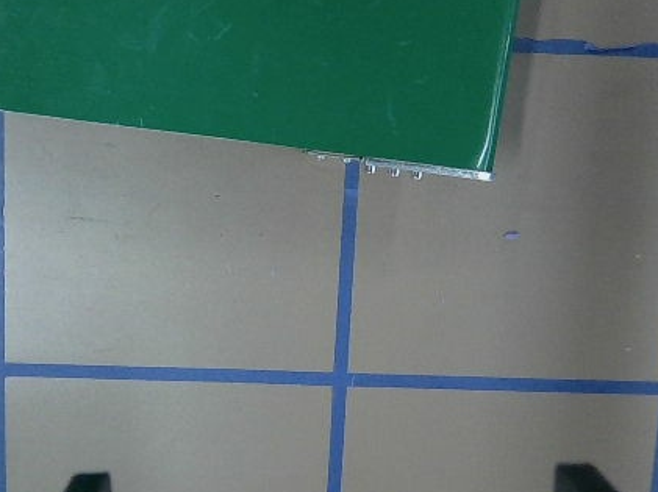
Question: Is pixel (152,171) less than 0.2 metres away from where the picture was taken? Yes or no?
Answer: No.

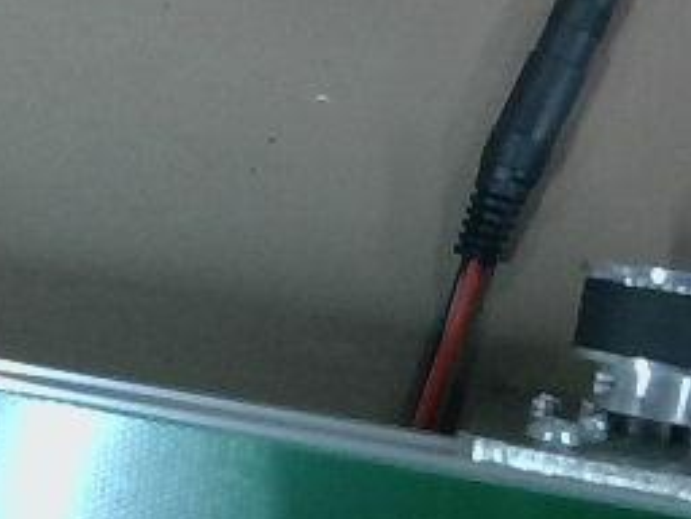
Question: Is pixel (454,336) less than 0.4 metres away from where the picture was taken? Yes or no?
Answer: Yes.

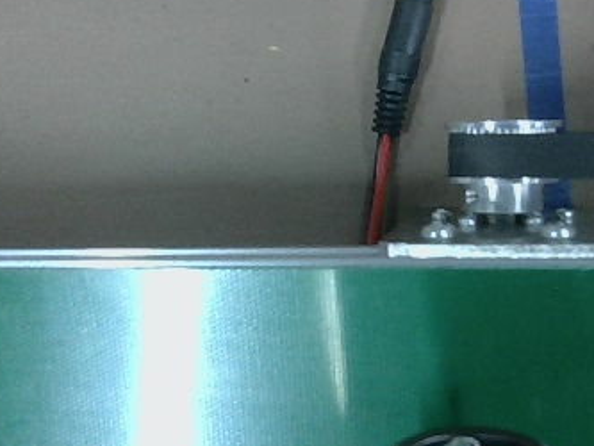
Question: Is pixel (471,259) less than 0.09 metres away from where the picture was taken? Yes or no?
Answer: No.

